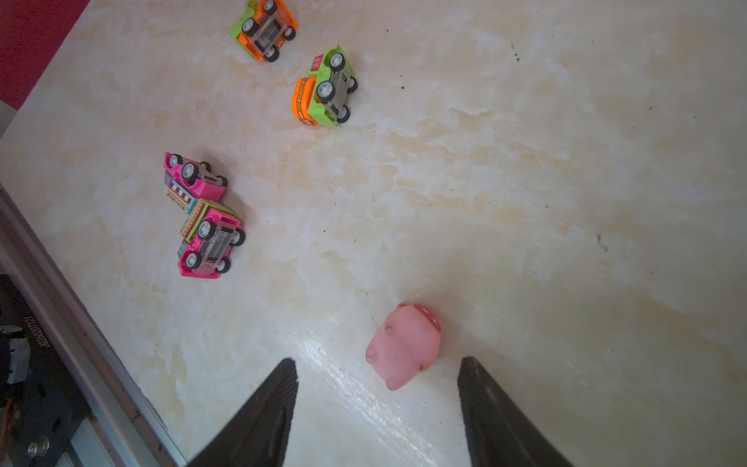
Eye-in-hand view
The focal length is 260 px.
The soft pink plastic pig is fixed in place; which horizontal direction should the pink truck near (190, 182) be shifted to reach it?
right
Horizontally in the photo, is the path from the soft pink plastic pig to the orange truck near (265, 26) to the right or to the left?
left
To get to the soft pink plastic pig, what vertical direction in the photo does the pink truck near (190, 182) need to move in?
down
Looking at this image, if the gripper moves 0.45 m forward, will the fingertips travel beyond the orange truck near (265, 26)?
yes
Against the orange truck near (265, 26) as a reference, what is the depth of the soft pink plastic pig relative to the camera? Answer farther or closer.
closer
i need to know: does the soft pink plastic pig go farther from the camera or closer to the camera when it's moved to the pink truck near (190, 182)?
farther
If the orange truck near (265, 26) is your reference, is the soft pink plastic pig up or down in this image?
down
